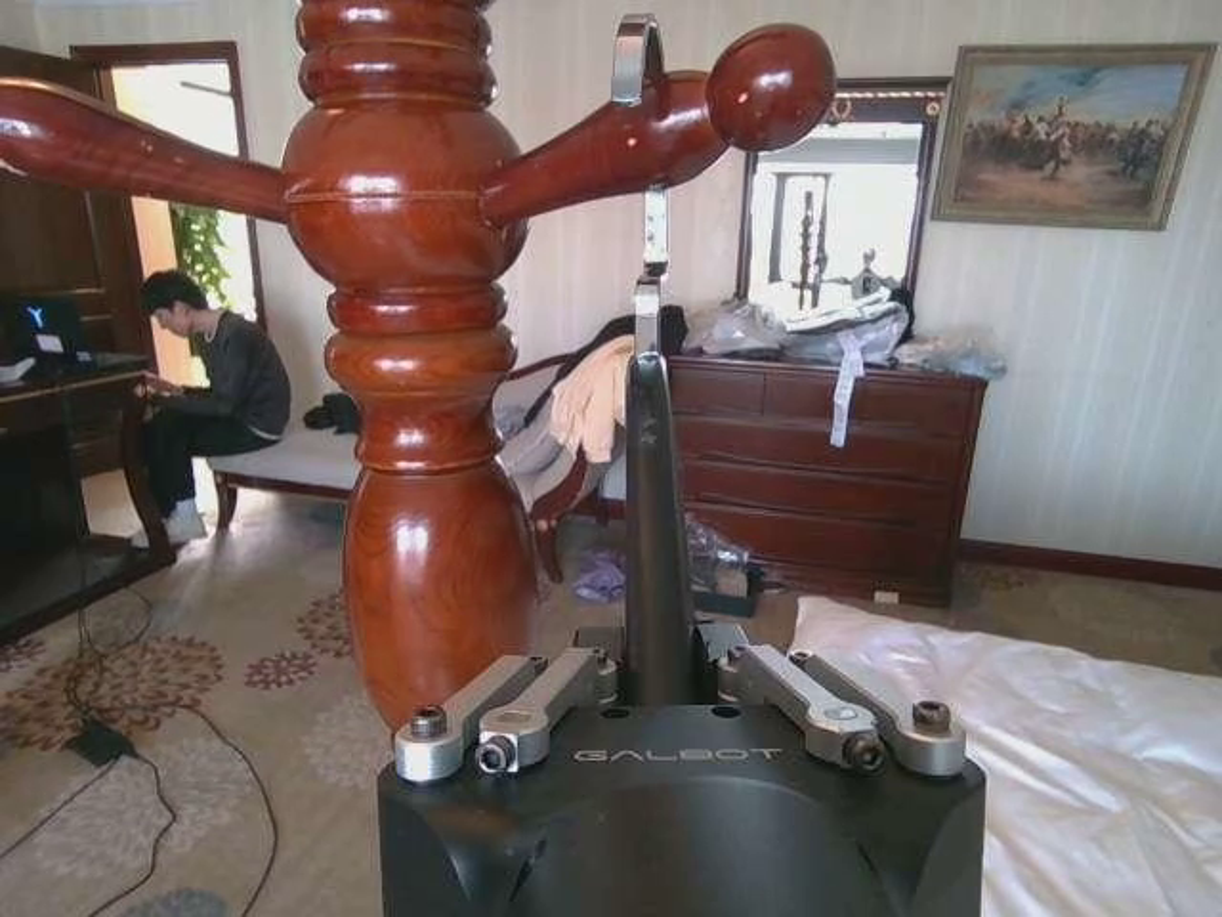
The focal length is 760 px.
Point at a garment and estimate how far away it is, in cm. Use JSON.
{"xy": [176, 434], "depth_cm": 302.2}
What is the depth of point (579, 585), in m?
2.881
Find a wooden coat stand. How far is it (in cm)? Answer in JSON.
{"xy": [405, 191], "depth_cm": 24.9}
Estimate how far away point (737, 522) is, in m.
3.018
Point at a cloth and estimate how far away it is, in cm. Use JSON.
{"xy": [249, 377], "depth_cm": 312.9}
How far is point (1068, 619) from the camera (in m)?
2.808
